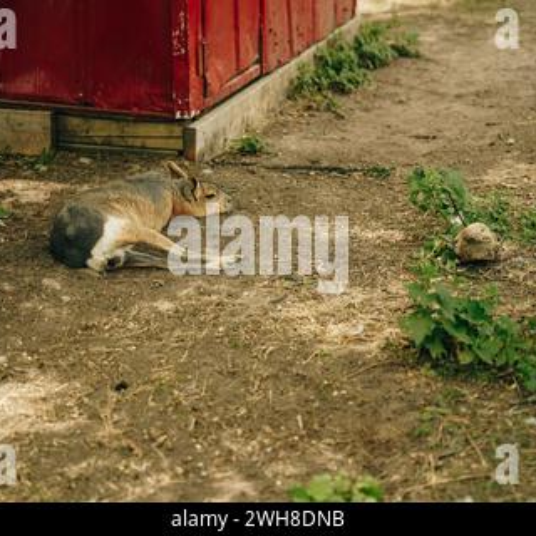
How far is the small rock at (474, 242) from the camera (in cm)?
621.5
